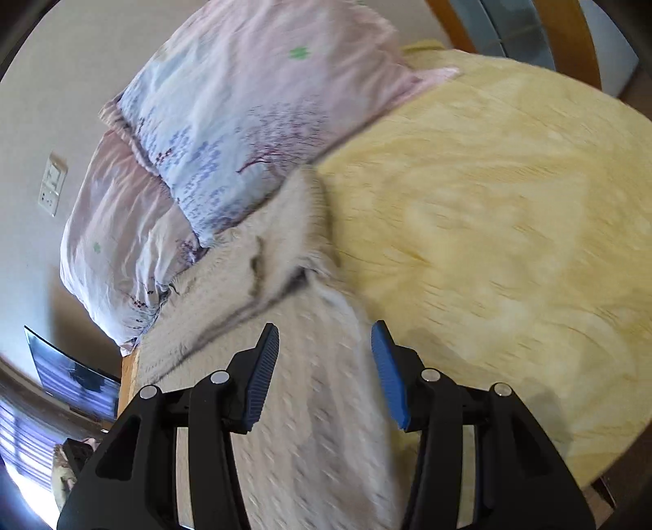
How much is the distance from the spot at (331,408) to the spot at (447,352) (cm)? Digits only.
Answer: 7.5
distance camera the spot at (503,189)
I need it in cm. Digits only.
Answer: 13.0
the spot at (300,285) vs the spot at (415,66), which is further away
Answer: spot at (415,66)
How far away from the viewer does the spot at (331,408) sit (cm)? Digits only.
Answer: 13.4
The spot at (360,391) is how far from the camera (cm)? Digits only.
Answer: 12.7
In the actual world, the spot at (503,189) is how far from the spot at (415,66) (cm)? Digits only.
Answer: 33.2
What depth would a depth sensor at the camera report for the spot at (447,352) (cm)? Digits only.
Answer: 10.9
